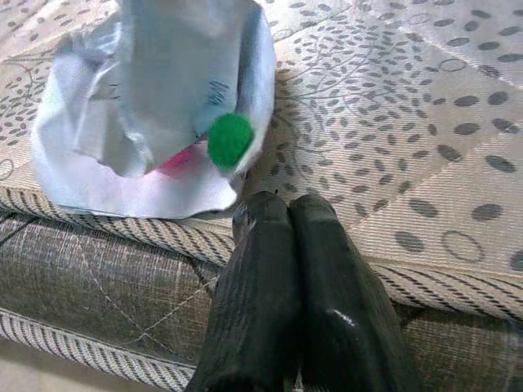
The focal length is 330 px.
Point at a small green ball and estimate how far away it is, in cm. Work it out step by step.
Position in the image: (231, 134)
Edge pixels: (210, 128), (245, 150)
Apparent span = √((245 - 210)² + (150 - 128)²) = 41 px
True span ≈ 1.3 cm
Distance = focal length × true span / apparent span = 330 × 1.3 / 41 = 10.5 cm
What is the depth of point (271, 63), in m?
0.114
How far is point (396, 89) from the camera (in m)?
0.129
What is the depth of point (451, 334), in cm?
8.0
